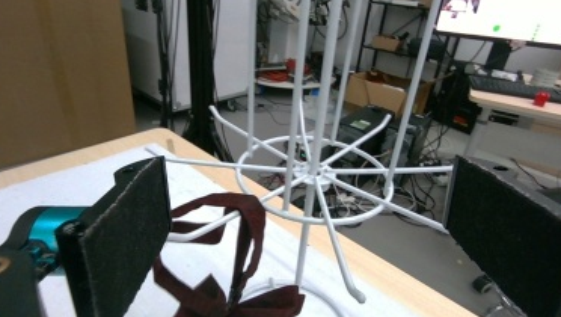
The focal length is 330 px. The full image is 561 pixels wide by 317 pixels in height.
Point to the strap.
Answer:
(248, 227)

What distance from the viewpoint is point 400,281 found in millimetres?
415

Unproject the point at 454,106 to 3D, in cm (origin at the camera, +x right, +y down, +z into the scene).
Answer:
(128.0, -38.3, 243.7)

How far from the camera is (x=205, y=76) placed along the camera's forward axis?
1426 mm

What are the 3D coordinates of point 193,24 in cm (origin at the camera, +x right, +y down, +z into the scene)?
(-35.8, -54.9, 133.7)

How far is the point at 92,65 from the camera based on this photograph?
1.791 meters

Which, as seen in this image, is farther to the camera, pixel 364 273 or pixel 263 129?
pixel 263 129

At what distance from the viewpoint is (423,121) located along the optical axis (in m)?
1.747

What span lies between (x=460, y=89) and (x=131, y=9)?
92.92 inches

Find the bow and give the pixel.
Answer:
(243, 314)

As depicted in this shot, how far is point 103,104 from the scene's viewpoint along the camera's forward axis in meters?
1.908

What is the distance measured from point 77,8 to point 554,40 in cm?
212.1

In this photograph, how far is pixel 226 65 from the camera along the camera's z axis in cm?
237.0

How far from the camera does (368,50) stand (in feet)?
10.176

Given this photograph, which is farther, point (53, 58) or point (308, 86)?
point (308, 86)

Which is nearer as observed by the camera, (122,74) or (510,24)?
(510,24)

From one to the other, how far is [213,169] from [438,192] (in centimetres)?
155.6

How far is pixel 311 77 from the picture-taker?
301.3 cm

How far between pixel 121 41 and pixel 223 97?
79.8 centimetres
